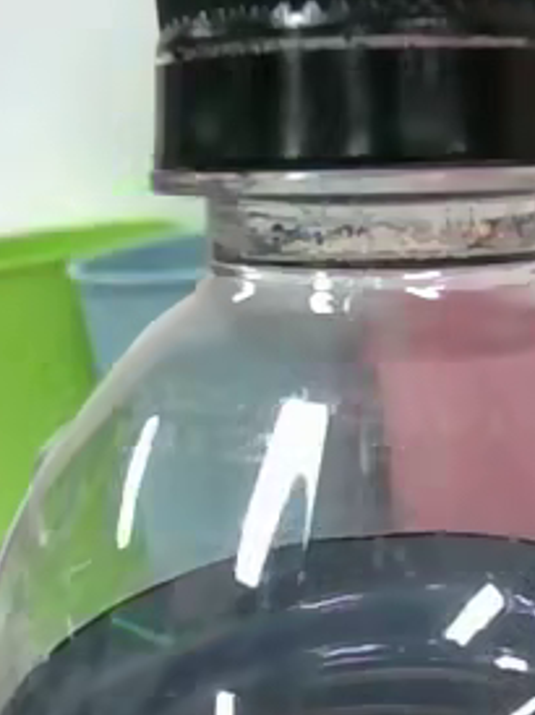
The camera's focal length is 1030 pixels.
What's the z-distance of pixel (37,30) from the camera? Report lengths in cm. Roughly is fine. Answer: 70 cm
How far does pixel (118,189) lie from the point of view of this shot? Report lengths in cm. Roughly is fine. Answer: 69 cm
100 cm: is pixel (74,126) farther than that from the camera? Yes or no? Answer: No
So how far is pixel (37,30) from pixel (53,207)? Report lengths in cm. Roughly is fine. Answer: 11 cm
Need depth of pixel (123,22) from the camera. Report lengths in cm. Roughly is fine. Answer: 65 cm
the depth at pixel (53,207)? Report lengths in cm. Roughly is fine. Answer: 74 cm
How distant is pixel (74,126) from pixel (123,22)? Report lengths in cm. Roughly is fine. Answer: 8 cm
